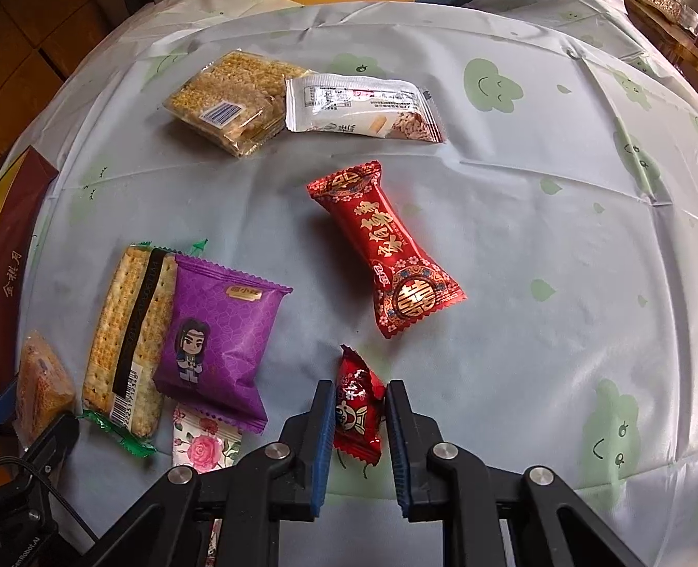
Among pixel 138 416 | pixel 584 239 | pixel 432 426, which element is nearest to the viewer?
pixel 432 426

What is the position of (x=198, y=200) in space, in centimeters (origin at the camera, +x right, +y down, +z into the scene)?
(-8.8, -4.9, 16.7)

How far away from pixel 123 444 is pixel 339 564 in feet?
0.380

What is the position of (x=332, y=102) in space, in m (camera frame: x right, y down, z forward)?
(-0.009, -0.099, 0.154)

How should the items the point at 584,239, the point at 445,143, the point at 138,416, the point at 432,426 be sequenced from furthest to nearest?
the point at 445,143
the point at 584,239
the point at 138,416
the point at 432,426

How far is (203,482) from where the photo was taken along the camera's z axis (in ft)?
0.200

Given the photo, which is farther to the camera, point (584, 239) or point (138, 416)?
point (584, 239)

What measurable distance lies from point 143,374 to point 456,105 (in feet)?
0.755

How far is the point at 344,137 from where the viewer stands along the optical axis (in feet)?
0.560

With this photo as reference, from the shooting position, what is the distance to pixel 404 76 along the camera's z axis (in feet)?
0.610

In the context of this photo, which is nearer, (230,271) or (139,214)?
(230,271)

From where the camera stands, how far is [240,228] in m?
0.157

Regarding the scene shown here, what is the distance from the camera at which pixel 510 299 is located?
131 mm

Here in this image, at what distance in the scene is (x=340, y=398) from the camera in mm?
111

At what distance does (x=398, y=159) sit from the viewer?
6.38 inches

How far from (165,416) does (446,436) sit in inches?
5.15

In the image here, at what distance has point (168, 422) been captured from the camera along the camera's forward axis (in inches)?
4.95

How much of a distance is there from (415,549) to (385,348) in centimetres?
9.1

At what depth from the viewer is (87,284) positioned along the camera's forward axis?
15.8 cm

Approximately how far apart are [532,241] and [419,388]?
0.092 m

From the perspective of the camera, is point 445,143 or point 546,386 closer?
point 546,386

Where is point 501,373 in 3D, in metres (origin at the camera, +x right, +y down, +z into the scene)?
(0.065, 0.037, 0.120)

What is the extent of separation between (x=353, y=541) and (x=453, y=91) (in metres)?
0.260
